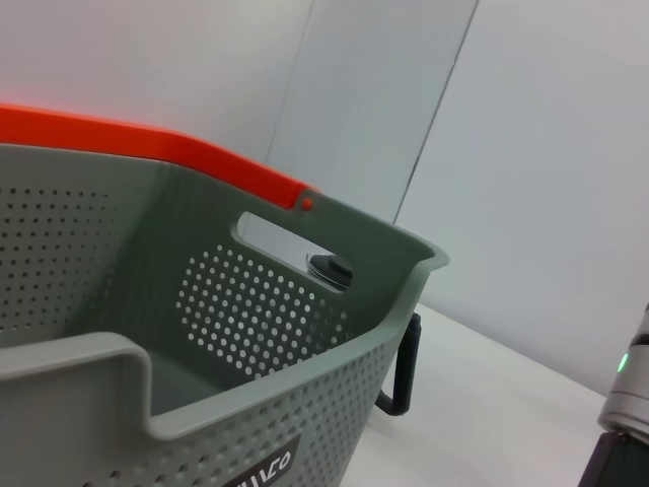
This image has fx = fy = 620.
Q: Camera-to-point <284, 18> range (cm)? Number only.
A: 55.7
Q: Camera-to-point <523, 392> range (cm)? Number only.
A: 74.9
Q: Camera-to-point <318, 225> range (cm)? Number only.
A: 45.6
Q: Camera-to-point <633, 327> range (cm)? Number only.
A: 83.1
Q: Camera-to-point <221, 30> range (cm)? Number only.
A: 50.1
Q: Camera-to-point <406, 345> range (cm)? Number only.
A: 52.9
